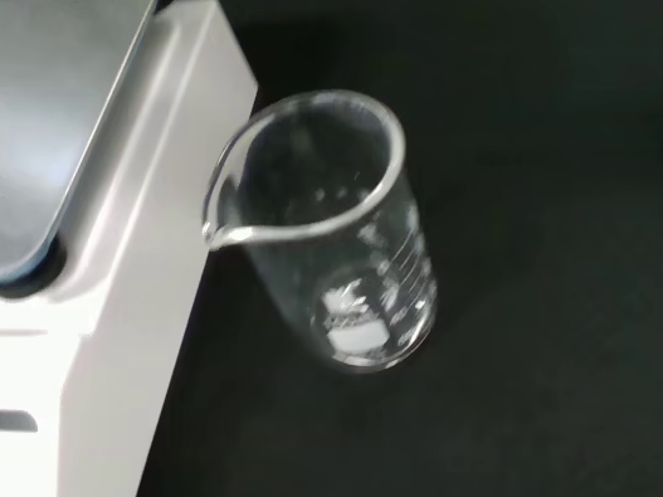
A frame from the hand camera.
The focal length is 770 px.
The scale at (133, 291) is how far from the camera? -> Estimated at 0.237 m.
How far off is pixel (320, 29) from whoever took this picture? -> 0.363 m or so.
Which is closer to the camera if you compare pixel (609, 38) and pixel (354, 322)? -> Pixel (354, 322) is closer to the camera.
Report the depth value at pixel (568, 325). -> Close to 0.239 m.
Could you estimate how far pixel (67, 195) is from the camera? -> Around 0.223 m.
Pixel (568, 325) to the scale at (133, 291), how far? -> My estimate is 0.135 m.
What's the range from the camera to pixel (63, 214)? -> The camera is 0.218 m from pixel (63, 214).
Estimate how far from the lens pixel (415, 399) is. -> Its depth is about 0.237 m.
